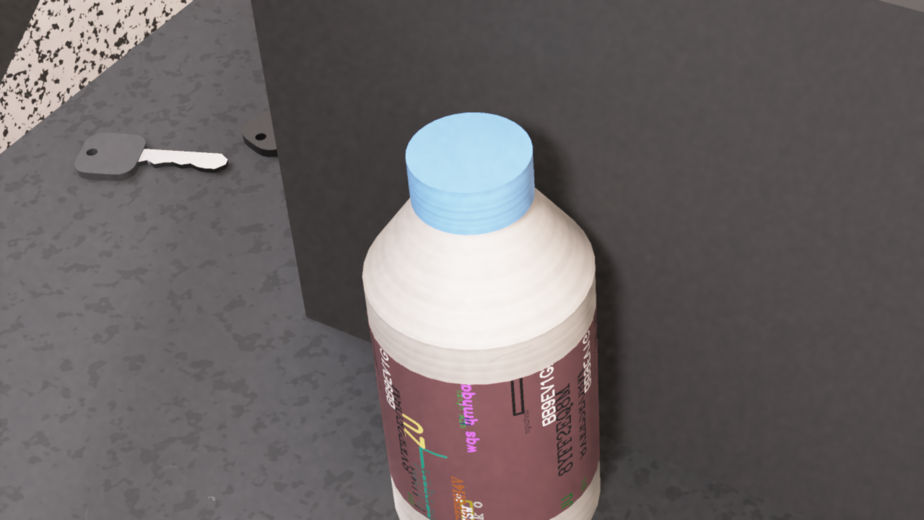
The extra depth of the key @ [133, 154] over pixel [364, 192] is 11.6 cm.
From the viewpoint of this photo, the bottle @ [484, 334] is 42.6 cm away.
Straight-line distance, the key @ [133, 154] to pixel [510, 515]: 22.4 cm.
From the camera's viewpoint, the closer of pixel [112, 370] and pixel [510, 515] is pixel [510, 515].
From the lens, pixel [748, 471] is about 49.0 cm away.
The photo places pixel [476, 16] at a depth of 43.9 cm.
